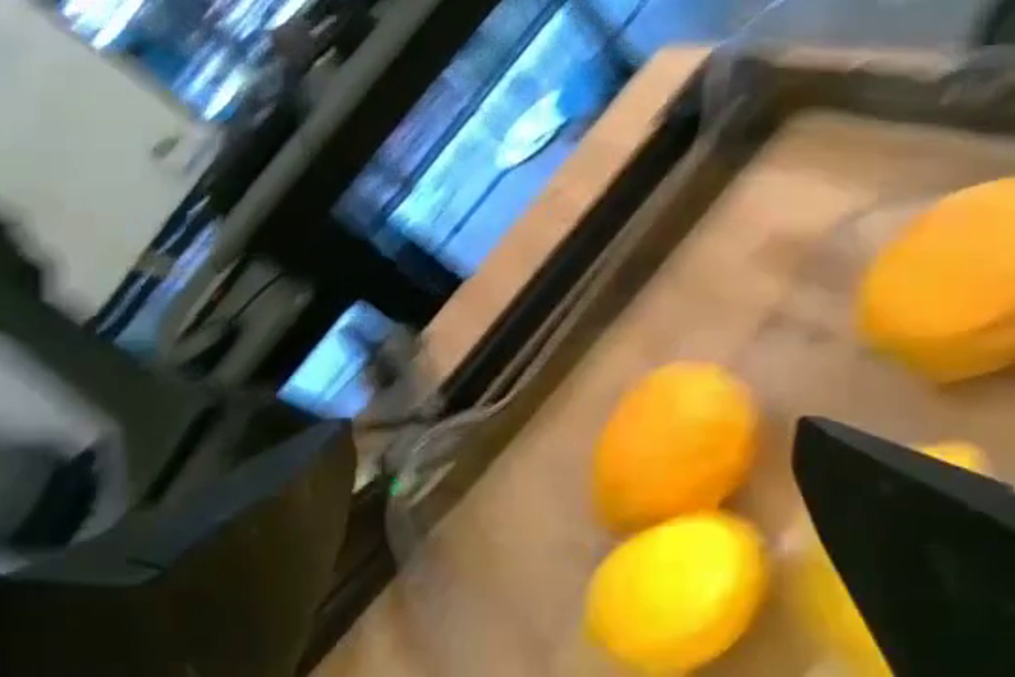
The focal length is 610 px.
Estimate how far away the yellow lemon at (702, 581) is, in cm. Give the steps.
Actual size ~ 6.4 cm
Edge pixels: (594, 636), (762, 552)
Apparent size = sqrt((762 - 594)**2 + (636 - 552)**2) = 188 px
Depth = focal length * actual size / apparent size = 610 * 6.4 / 188 = 20.8 cm
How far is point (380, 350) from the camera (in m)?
0.501
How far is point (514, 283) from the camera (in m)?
0.452
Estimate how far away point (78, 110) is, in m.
2.254
